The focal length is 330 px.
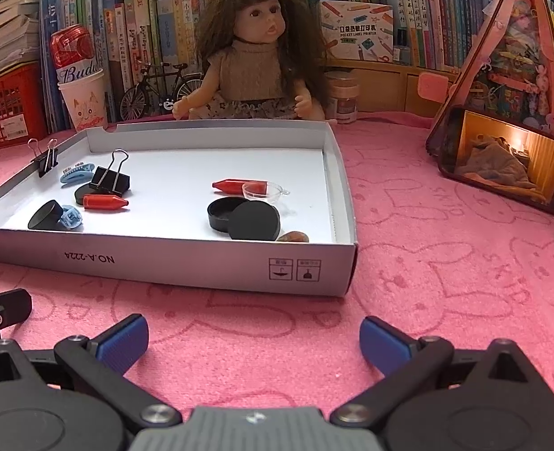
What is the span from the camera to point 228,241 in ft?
0.531

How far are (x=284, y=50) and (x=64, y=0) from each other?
0.394 m

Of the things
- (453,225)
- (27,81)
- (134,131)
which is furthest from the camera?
(27,81)

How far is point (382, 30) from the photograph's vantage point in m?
0.444

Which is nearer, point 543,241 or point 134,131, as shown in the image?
point 543,241

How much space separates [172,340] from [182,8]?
52.3 cm

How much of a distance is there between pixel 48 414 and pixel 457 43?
668 mm

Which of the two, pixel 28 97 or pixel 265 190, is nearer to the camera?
pixel 265 190

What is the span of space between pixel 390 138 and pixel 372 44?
0.558 feet

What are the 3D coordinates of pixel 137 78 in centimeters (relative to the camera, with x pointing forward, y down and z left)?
(49.9, -25.4, 23.4)

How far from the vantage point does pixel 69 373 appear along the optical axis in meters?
0.067

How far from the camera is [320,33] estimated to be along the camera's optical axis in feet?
1.391

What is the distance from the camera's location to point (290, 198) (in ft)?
0.890

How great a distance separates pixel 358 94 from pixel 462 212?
26.4 centimetres

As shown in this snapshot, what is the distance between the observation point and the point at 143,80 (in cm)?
49.1

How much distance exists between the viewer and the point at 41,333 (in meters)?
0.147

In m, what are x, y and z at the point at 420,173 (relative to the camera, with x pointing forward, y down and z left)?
(0.328, -0.056, -0.152)

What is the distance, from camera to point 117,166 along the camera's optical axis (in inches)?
13.12

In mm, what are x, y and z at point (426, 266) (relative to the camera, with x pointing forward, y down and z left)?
(204, 26, -99)

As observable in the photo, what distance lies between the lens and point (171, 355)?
147 mm

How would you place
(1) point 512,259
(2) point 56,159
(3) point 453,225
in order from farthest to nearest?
(2) point 56,159
(3) point 453,225
(1) point 512,259

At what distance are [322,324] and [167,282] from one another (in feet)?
0.292

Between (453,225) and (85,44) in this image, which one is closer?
(453,225)
